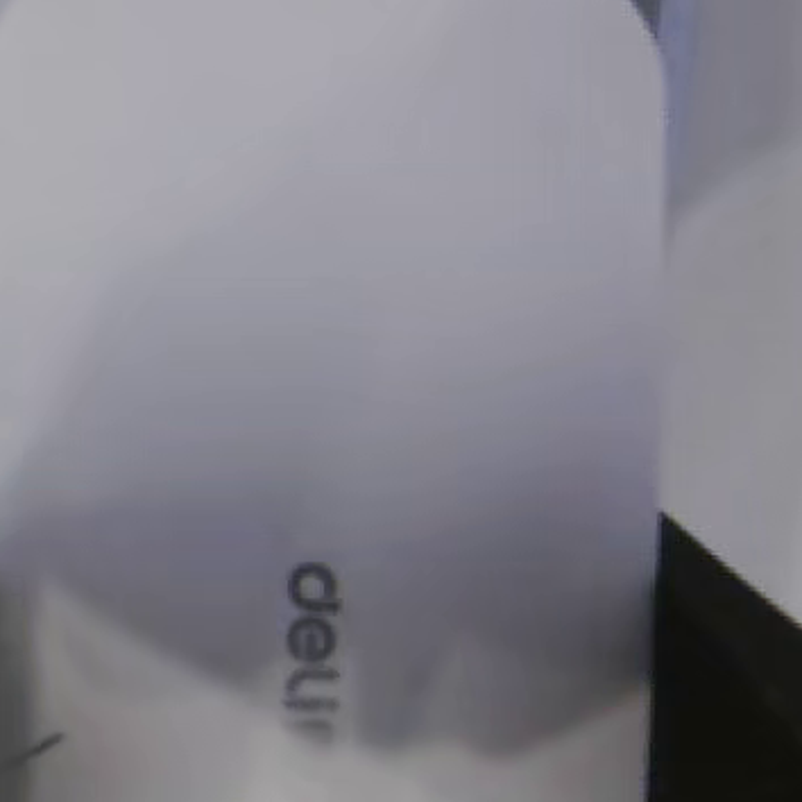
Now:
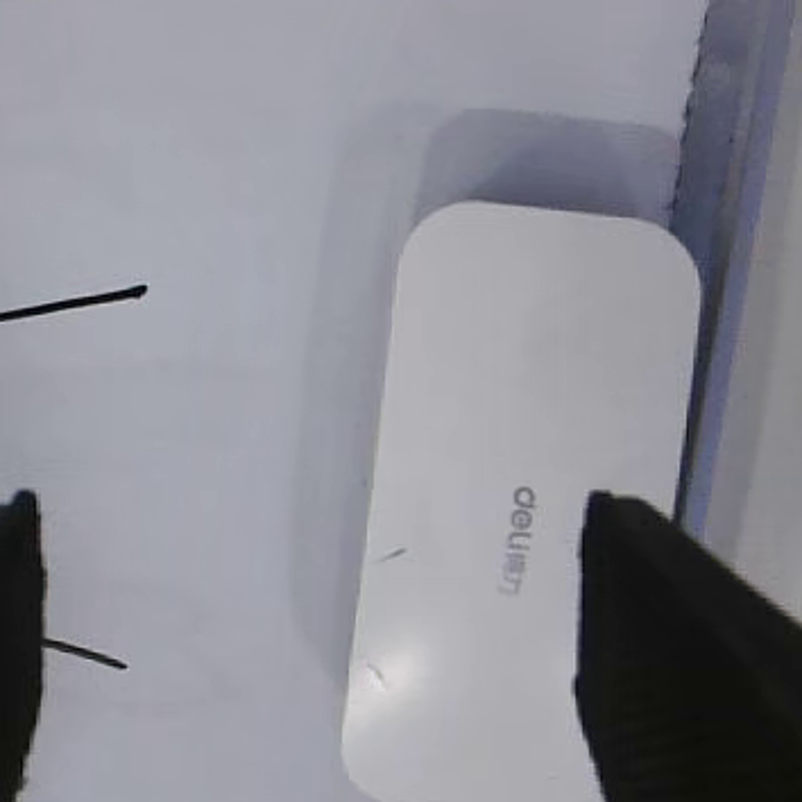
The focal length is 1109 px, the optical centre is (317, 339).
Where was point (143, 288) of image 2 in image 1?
out of view
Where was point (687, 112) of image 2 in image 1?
out of view
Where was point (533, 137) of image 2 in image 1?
out of view
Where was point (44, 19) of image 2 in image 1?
out of view
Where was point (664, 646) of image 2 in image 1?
on the gripper
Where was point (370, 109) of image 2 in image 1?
out of view
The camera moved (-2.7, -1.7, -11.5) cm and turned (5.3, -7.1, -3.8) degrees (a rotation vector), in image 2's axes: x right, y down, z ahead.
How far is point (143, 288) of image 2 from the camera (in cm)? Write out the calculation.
In image 1: out of view, so can't triangulate
Depth by eye: about 25.5 cm
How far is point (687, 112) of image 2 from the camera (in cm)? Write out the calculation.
In image 1: out of view, so can't triangulate
Depth by eye: about 24.3 cm
